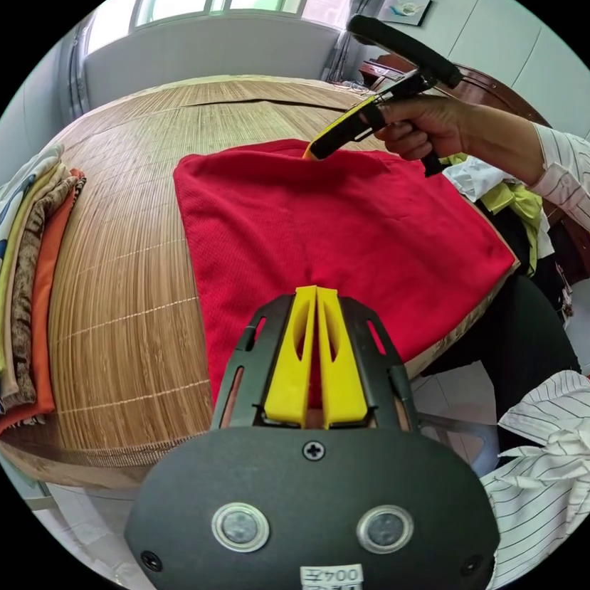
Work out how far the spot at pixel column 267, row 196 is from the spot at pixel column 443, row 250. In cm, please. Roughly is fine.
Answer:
I'd say 32 cm.
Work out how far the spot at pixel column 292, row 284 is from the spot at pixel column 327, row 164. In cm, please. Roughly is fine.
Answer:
I'd say 25 cm.
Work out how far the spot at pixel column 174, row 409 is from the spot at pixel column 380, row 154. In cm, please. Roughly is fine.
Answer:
I'd say 66 cm.
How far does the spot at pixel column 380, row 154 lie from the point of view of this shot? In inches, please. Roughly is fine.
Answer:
I'd say 17 in.
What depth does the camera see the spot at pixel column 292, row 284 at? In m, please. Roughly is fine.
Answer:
Approximately 0.21 m.
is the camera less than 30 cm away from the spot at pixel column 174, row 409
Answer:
yes
